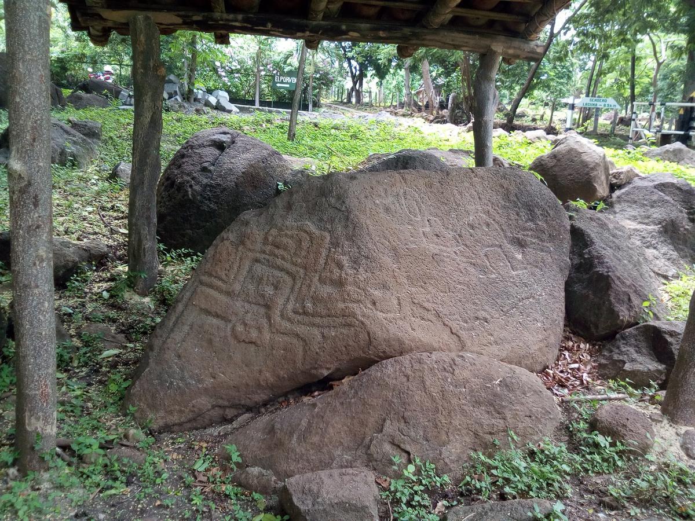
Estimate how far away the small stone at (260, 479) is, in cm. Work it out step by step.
Edge pixels: (236, 472), (281, 488)
Physical span ≈ 27.7 cm
Span in pixels = √((281 − 236)² + (488 − 472)²) = 48 px
Focal length ≈ 540 px
Distance = focal length × physical span / span in pixels = 540 × 27.7 / 48 = 311.6 cm
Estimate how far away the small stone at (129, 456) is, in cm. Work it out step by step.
Edge pixels: (106, 451), (146, 458)
Physical span ≈ 24.2 cm
Span in pixels = √((146 − 106)² + (458 − 451)²) = 41 px
Distance = focal length × physical span / span in pixels = 540 × 24.2 / 41 = 318.7 cm
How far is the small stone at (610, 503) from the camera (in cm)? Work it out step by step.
Edge pixels: (599, 503), (619, 503)
Physical span ≈ 10.5 cm
Span in pixels = 619 − 599 = 20 px
Distance = focal length × physical span / span in pixels = 540 × 10.5 / 20 = 283.5 cm
